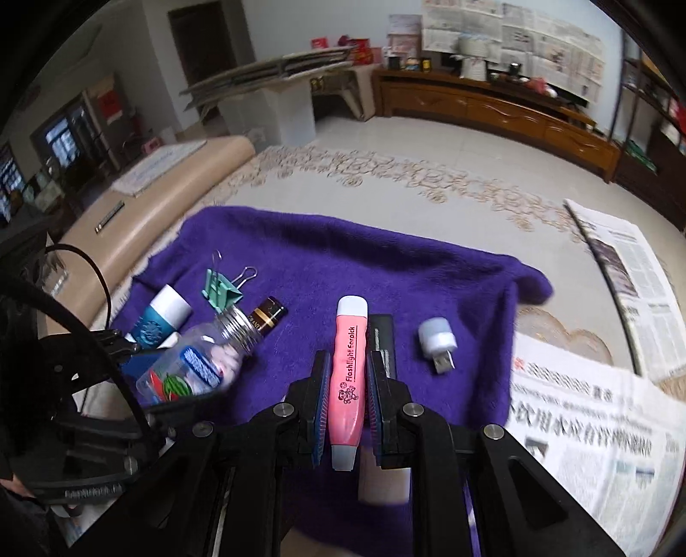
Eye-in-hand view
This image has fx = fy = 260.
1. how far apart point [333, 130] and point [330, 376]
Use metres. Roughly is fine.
1.84 metres.
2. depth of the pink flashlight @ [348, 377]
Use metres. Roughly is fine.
0.11 metres.
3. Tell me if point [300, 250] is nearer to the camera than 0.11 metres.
No.
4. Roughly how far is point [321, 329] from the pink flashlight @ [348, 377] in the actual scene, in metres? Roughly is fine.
0.09 metres.
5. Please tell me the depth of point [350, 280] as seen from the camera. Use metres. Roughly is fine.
0.22 metres.
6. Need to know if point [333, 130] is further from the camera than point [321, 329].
Yes.
